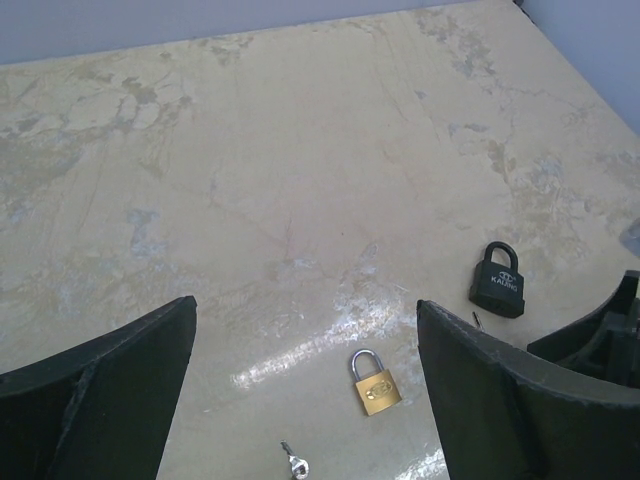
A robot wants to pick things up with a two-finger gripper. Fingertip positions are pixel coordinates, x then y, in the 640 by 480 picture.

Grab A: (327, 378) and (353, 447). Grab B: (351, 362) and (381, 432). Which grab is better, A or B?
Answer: B

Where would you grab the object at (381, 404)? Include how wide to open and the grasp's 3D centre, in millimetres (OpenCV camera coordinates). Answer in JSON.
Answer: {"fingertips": [[348, 403], [403, 381]], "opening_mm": 59, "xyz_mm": [48, 141, 369]}

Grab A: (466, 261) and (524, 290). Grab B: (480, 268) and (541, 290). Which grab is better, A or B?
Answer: A

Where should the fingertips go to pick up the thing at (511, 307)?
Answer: [[463, 269], [524, 296]]

